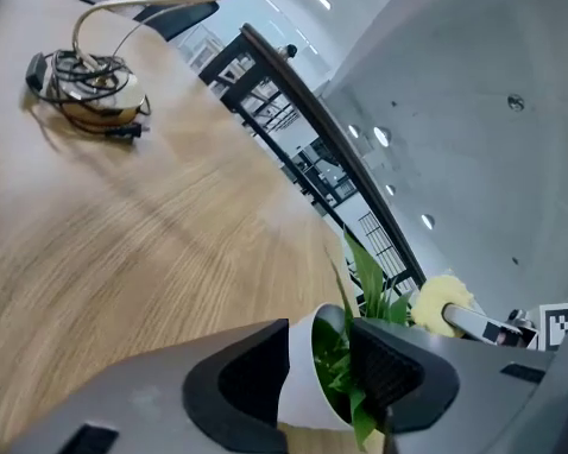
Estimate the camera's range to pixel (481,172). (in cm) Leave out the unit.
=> 217.3
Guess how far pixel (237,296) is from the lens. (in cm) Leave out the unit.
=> 20.6
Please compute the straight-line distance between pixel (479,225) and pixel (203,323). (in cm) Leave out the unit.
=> 554.0
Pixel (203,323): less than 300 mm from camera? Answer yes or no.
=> yes
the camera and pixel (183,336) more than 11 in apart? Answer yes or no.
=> no
